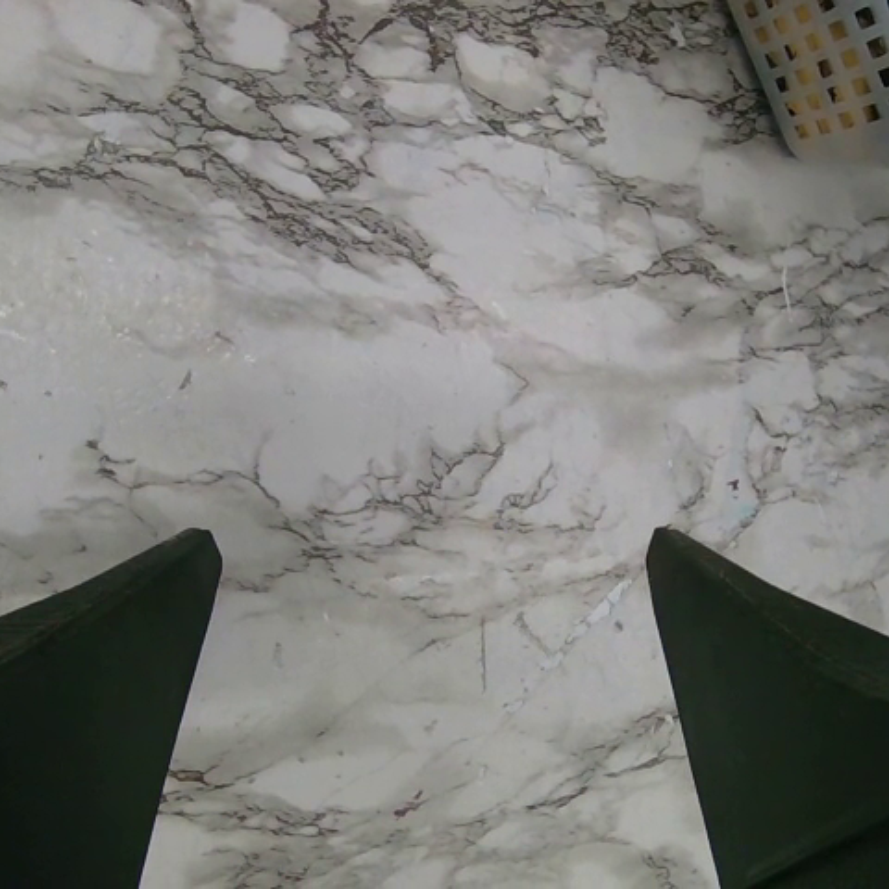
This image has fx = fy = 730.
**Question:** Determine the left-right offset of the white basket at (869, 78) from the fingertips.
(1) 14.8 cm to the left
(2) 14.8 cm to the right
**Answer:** 2

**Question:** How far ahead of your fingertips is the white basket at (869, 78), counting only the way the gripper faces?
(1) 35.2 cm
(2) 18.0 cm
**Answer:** 2

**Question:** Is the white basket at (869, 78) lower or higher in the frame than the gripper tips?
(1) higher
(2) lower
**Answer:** 1

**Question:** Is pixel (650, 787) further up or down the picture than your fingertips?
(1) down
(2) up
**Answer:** 1

